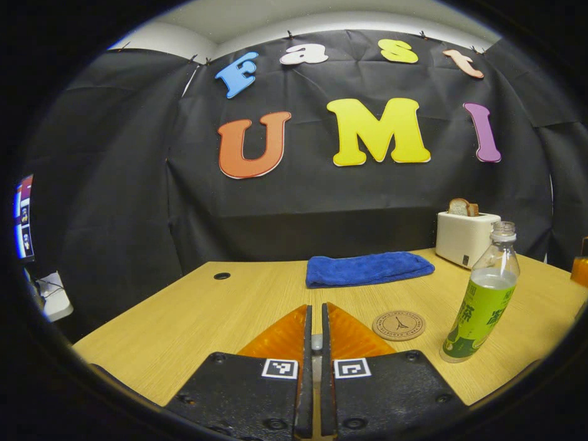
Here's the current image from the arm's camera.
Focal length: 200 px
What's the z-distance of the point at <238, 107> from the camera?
about 738 mm
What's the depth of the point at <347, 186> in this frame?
about 617 mm
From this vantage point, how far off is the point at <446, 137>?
about 501 mm
